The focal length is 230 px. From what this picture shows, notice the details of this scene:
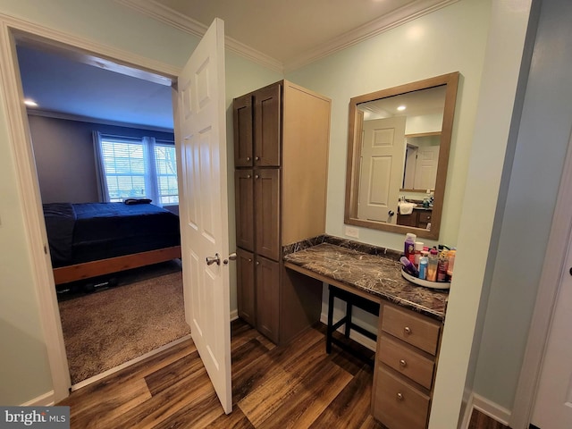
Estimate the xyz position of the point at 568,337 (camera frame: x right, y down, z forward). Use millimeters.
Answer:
(1413, 614, 1172)

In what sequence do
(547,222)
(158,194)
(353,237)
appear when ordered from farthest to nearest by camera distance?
(158,194) → (353,237) → (547,222)

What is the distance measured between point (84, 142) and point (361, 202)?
230 inches

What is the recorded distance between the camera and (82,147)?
4.88 m

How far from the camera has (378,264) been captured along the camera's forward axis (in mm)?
1654

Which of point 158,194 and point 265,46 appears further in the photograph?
point 158,194

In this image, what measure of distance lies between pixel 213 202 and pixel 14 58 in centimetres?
124

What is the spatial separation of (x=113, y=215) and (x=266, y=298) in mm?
2364

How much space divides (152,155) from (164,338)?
16.1 feet

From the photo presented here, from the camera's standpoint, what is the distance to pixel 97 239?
9.20 ft

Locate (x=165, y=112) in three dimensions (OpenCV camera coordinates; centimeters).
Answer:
(-218, -186, 426)

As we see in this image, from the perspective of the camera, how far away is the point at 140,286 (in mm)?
2982

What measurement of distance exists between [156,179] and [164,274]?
3312 millimetres

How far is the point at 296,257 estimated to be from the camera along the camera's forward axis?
1821 millimetres

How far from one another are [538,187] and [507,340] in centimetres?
86

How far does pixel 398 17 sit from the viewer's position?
155cm

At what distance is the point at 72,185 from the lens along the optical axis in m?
4.82

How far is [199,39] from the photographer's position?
1808 mm

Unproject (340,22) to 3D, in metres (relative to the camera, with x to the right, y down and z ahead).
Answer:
(0.39, -1.37, 1.67)

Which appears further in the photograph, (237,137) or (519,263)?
(237,137)

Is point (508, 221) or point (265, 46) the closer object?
point (508, 221)

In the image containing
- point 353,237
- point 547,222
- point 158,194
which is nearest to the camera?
point 547,222

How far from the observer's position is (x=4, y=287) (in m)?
1.26
